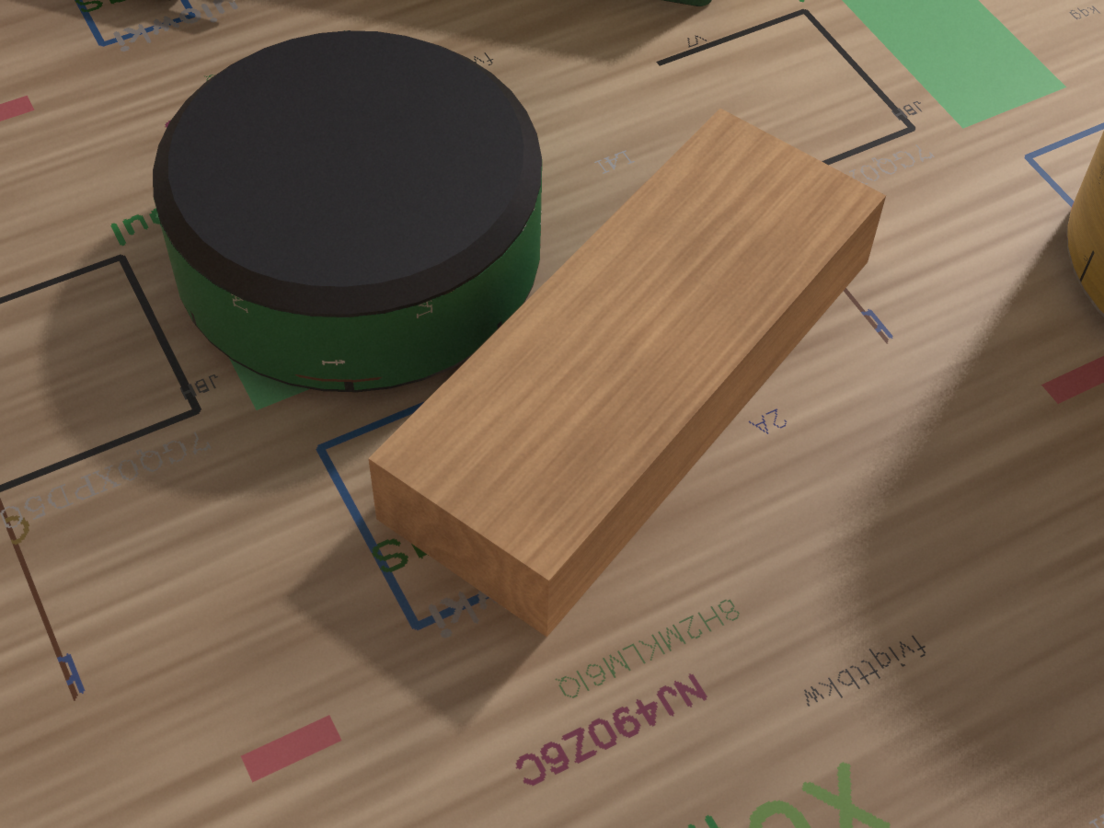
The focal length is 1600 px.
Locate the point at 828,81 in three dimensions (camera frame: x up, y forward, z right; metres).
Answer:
(0.086, 0.413, 0.072)

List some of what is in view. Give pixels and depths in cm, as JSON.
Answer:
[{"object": "block", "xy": [624, 368], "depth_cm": 32.9}]

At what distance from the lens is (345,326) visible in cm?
32.9

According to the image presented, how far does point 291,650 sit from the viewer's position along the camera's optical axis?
316 millimetres

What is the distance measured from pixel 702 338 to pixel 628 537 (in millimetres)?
45

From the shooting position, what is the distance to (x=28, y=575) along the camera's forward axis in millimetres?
324

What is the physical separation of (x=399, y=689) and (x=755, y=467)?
0.297 ft

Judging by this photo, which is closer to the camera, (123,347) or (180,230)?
(180,230)

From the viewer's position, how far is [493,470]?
31.4cm

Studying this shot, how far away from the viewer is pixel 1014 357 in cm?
36.2

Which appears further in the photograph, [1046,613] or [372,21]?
[372,21]

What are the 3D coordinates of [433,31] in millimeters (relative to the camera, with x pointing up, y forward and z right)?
(101, 421, -31)

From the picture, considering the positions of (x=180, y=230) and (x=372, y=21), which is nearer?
(x=180, y=230)

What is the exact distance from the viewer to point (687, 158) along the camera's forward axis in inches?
14.34

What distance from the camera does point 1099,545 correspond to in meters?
0.334

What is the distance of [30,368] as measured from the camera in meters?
0.355

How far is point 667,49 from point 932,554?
160 mm

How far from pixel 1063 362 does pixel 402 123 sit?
15.8 cm
